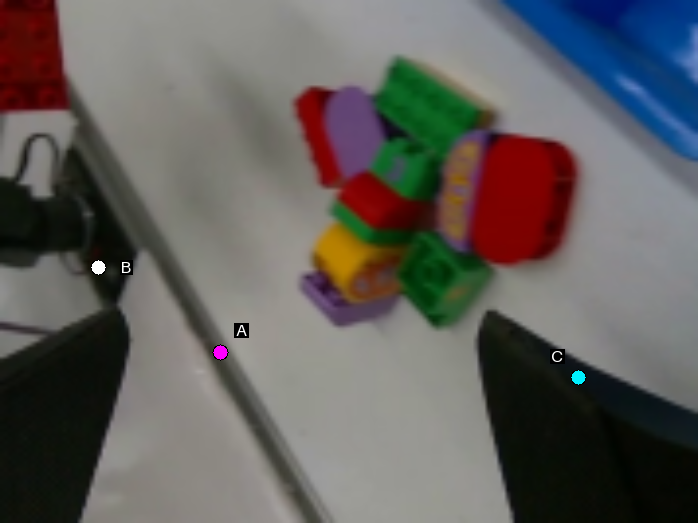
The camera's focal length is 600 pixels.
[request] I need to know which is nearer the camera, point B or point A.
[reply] point A
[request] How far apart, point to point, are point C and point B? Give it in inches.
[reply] 25.5 inches
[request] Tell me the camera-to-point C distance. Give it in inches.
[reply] 4.0 inches
